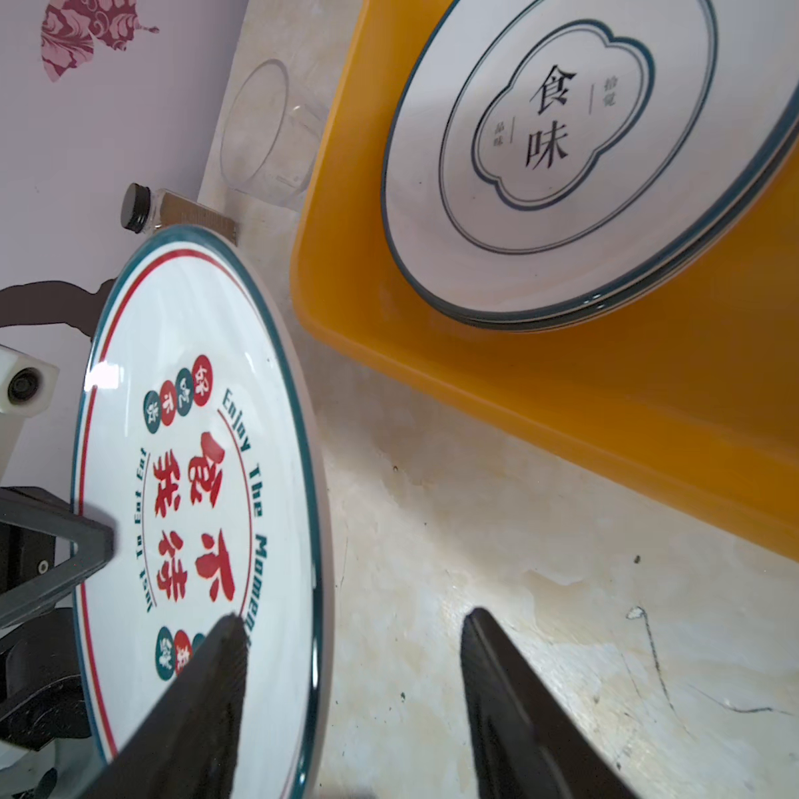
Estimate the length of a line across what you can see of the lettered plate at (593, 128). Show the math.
Physical span ≈ 18.5 cm
Opposite edges: (385, 164), (774, 164)
Span in pixels = 774 − 385 = 389 px
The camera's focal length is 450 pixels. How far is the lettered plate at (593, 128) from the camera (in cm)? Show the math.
Distance = focal length × physical span ÷ span in pixels = 450 × 18.5 ÷ 389 = 21.4 cm
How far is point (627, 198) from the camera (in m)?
0.18
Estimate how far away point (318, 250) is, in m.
0.29
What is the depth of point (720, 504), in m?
0.12
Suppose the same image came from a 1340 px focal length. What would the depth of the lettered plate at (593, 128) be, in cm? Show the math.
Distance = focal length × physical span ÷ span in pixels = 1340 × 18.5 ÷ 389 = 63.7 cm
